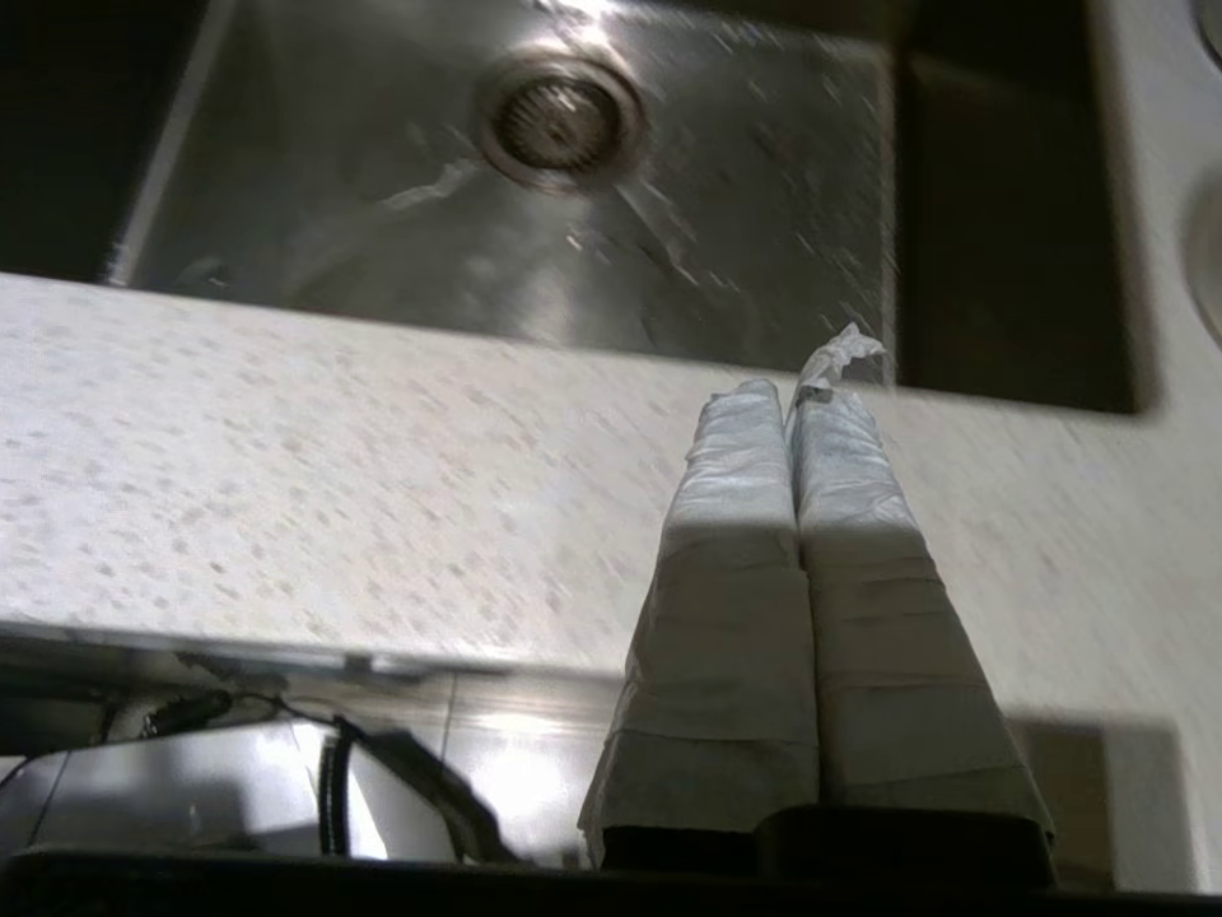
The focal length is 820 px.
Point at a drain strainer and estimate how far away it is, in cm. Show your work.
Location: (560, 129)
Edges: (481, 124), (639, 124)
Size in pixels = 639 - 481 = 158 px
Actual size: about 10.8 cm
Depth = focal length * actual size / size in pixels = 820 * 10.8 / 158 = 56.1 cm
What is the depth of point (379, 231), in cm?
52.0
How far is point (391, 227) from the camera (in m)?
0.522
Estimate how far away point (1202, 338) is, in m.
0.294
